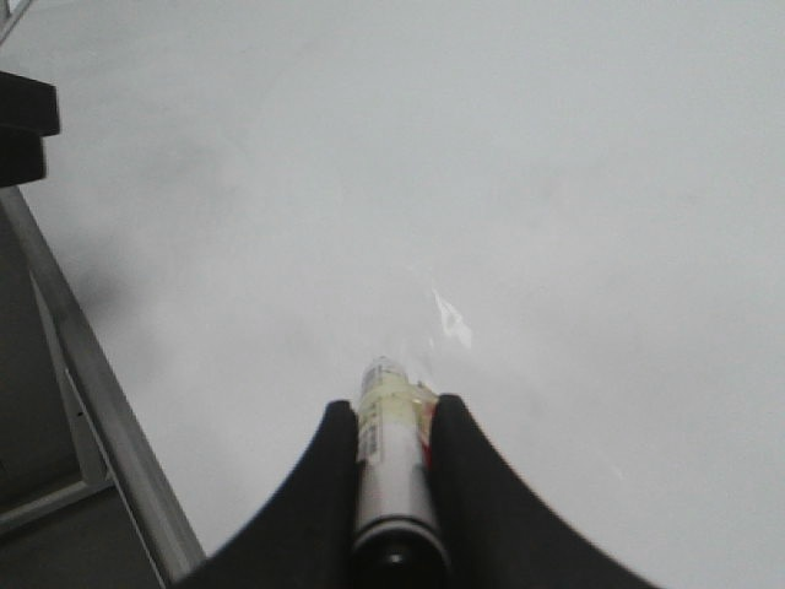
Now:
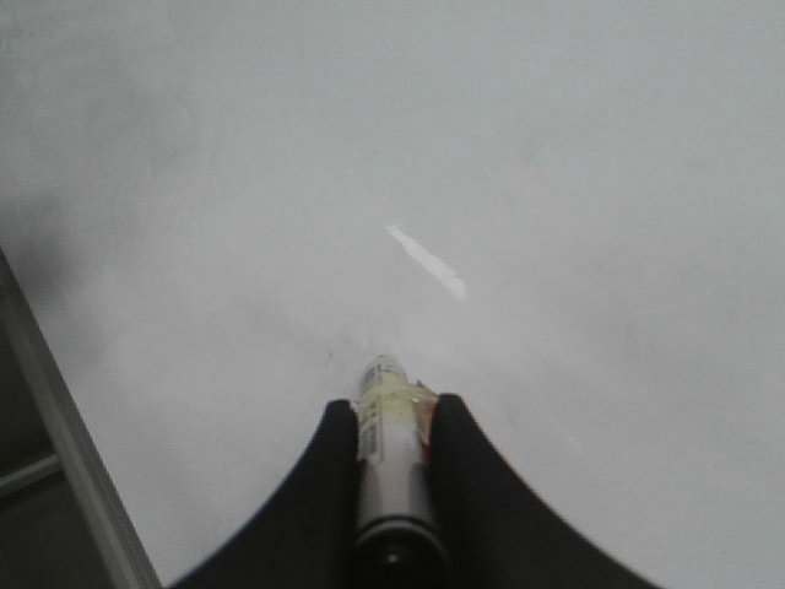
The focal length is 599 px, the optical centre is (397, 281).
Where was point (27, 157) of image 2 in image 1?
[90, 195]
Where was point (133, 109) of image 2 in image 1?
[190, 153]
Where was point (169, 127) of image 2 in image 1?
[224, 168]
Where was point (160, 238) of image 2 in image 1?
[214, 263]
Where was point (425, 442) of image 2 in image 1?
on the gripper
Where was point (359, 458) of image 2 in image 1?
on the gripper
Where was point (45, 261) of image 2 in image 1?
[106, 286]
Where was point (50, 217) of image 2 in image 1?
[111, 247]
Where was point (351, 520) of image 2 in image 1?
on the gripper
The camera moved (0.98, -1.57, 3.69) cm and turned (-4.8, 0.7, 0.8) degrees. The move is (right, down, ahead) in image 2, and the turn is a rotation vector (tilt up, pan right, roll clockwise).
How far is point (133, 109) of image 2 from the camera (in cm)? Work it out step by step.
Match in image 1: (190, 153)
Lens distortion: small
Without the rotation = (190, 153) rotated by (4.8, -0.7, -0.8) degrees = (175, 102)
Parallax in x = 175 - 133 = 42 px
Pixels from centre = 175 - 397 = -222 px
Depth = (focal length × move right - pixels from centre × move ahead) / parallax = (599 × 0.98 - (-222) × 3.69) / 42 = (587.02 - (-819.18)) / 42 = 1406.2 / 42 = 33.5 cm
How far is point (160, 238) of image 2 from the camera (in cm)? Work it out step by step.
Match in image 1: (214, 263)
Lens distortion: small
Without the rotation = (214, 263) rotated by (4.8, -0.7, -0.8) degrees = (204, 215)
Parallax in x = 204 - 160 = 44 px
Pixels from centre = 204 - 397 = -193 px
Depth = (focal length × move right - pixels from centre × move ahead) / parallax = (599 × 0.98 - (-193) × 3.69) / 44 = (587.02 - (-712.17)) / 44 = 1299.19 / 44 = 29.5 cm
